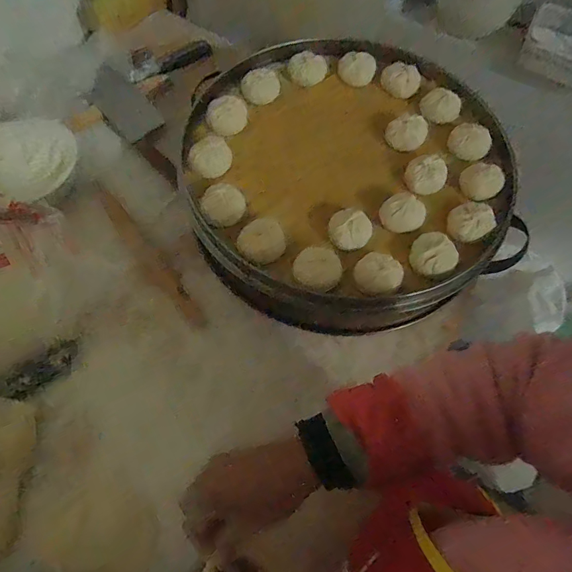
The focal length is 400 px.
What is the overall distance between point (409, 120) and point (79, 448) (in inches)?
26.22

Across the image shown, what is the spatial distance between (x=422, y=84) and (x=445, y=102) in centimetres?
5.7

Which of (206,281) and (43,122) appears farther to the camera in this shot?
(43,122)

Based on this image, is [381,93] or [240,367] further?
[381,93]

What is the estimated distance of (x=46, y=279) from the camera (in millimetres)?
542

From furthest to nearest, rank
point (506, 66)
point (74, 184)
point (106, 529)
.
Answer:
point (506, 66) → point (74, 184) → point (106, 529)

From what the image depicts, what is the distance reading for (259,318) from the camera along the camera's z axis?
0.598 m

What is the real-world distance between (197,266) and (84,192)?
218 mm

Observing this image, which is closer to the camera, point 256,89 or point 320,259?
point 320,259

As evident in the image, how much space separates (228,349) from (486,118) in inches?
21.06

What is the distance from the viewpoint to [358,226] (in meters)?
0.538

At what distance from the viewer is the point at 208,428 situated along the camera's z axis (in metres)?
0.560

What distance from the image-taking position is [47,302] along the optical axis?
0.538 metres

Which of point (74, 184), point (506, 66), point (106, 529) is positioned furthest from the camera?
point (506, 66)

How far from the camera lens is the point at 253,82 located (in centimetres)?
65.8

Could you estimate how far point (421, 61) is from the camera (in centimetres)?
67.9

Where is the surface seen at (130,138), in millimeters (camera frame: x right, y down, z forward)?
(-290, -275, 750)

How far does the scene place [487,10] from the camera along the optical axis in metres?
0.801

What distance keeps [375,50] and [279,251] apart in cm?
42.4

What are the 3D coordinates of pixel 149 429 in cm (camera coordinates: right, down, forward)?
(-18.4, 19.3, 54.1)

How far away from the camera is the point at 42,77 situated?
727 mm

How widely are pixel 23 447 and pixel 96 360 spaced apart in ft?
0.417

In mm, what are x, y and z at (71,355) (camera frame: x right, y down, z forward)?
(-288, 93, 537)
